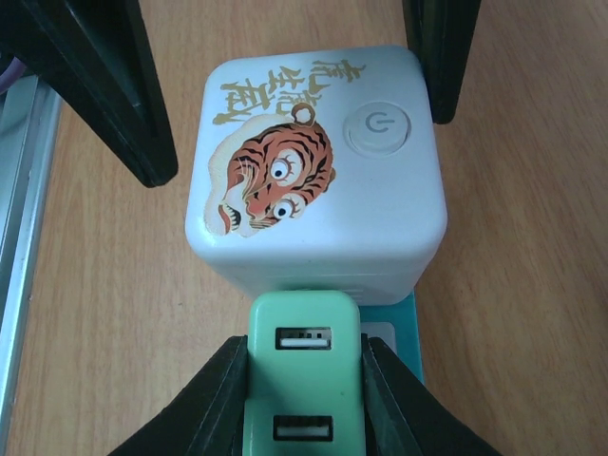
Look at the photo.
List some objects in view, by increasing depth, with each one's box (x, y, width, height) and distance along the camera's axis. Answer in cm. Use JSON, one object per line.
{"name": "white box with tiger", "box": [185, 46, 261, 259], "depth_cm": 8.0}
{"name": "blue plastic object", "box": [360, 292, 65, 92], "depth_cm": 12.2}
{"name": "silver metal tray", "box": [0, 76, 62, 379], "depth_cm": 23.7}

